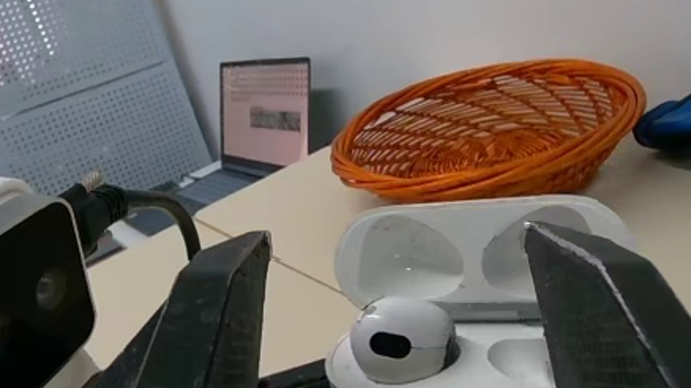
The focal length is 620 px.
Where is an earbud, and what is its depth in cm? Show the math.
Position in the image: (403, 341)
Endpoints: (351, 339), (455, 339)
Apparent span = 455 - 351 = 104 px
Real span ≈ 1.8 cm
Depth = focal length × real span / apparent span = 620 × 1.8 / 104 = 10.7 cm
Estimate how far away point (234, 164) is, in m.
1.19
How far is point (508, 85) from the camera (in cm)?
64.7
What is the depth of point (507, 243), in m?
0.11
